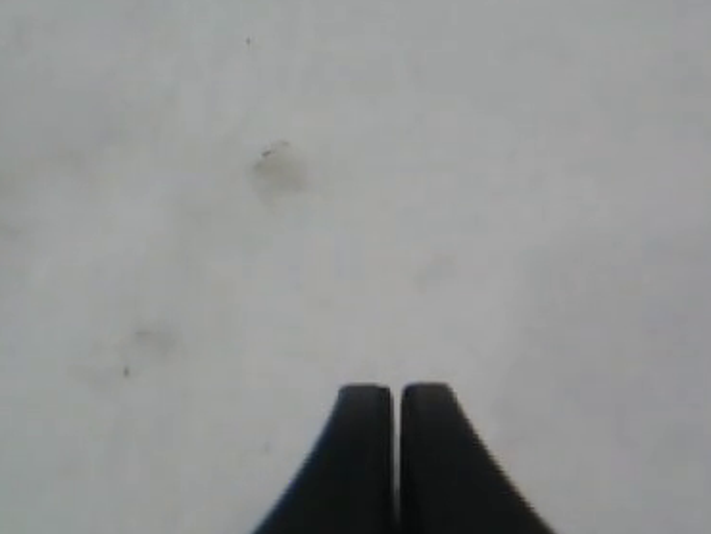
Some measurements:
Q1. Checking: how far is pixel (692, 37) from my camera right now? Roughly is fine.
A1. The range from the camera to pixel (692, 37) is 12 in.

Q2. what depth is pixel (198, 339) at
Roughly is fine.
A2. In this image, the depth of pixel (198, 339) is roughly 9 in.

Q3. Tell me the distance from the camera to pixel (56, 141). Roughly is fine.
A3. The camera sees pixel (56, 141) at a depth of 11 in.

Q4. Pixel (512, 346) and pixel (323, 148): which is further from the camera?
A4. Comparing pixel (323, 148) and pixel (512, 346), the more distant object is pixel (323, 148).

